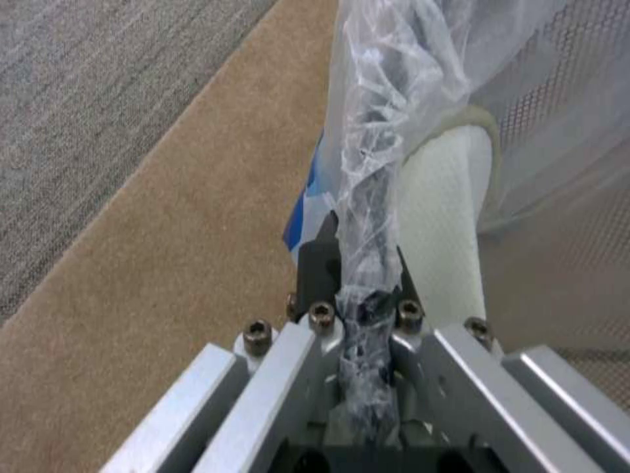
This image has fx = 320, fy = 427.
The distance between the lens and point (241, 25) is 591 millimetres.
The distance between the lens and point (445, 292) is 164 millimetres.
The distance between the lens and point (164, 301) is 408 millimetres.
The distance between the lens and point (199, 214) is 452 millimetres.
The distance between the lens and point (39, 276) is 394 millimetres.
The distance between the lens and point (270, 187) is 483 millimetres.
